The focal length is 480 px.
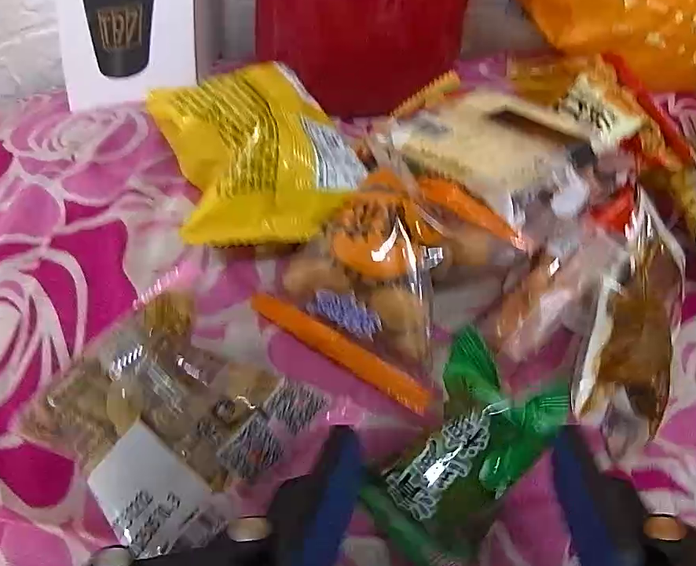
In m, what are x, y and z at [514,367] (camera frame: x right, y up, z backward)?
(0.055, -0.028, -0.153)

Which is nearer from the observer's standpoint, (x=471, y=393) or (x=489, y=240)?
(x=471, y=393)

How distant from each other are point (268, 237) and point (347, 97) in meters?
0.139

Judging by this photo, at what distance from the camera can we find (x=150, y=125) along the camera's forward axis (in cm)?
24.5

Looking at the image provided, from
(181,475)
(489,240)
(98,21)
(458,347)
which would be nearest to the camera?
(181,475)

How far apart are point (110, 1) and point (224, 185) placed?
0.186 metres

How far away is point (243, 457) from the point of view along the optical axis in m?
0.106

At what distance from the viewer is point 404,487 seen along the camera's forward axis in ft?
0.351

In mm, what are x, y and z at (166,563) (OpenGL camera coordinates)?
(-36, -49, -73)

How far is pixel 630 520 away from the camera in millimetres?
67

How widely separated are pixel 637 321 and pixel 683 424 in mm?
46

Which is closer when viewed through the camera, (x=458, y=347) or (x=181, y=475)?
(x=181, y=475)

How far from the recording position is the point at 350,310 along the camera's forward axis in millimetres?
149

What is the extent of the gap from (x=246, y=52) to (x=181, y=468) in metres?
0.338

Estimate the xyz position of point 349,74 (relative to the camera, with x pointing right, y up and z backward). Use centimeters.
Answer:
(-0.4, 11.8, -25.9)

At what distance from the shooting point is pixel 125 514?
0.096 meters

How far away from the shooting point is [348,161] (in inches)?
7.39

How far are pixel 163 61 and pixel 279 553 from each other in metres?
0.283

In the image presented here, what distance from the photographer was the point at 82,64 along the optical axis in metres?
0.254

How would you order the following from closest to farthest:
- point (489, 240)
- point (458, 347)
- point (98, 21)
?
point (458, 347)
point (489, 240)
point (98, 21)

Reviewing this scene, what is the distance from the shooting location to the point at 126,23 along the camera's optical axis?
0.241 meters

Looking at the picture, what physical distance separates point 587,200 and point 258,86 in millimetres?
130
